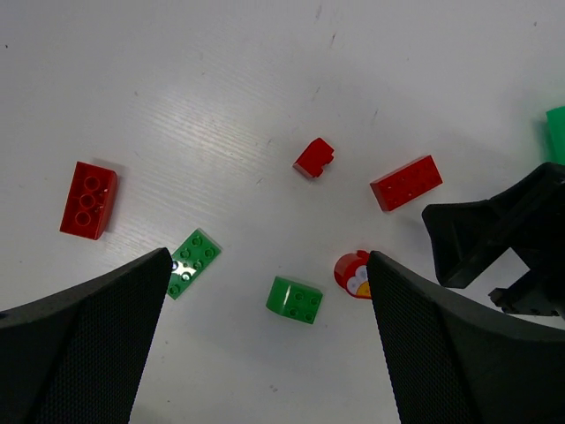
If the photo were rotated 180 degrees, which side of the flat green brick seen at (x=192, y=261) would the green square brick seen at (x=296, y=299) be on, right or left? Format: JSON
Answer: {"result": "left"}
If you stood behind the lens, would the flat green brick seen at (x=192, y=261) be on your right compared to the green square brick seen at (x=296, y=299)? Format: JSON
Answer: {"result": "no"}
